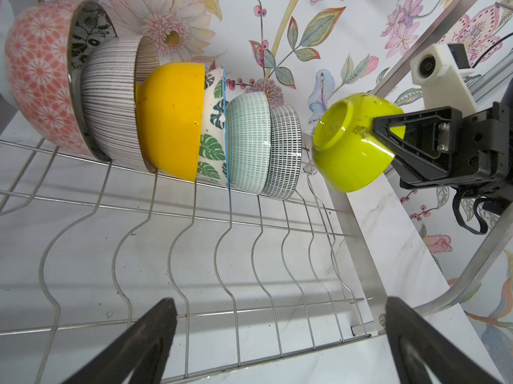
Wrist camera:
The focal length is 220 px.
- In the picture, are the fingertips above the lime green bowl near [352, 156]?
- nope
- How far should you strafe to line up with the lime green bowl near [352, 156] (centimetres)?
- 7.0 centimetres to the right
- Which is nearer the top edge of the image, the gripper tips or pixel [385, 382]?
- the gripper tips
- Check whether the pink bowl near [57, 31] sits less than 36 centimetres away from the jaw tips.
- yep
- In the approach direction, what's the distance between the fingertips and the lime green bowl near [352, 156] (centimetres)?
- approximately 14.4 centimetres
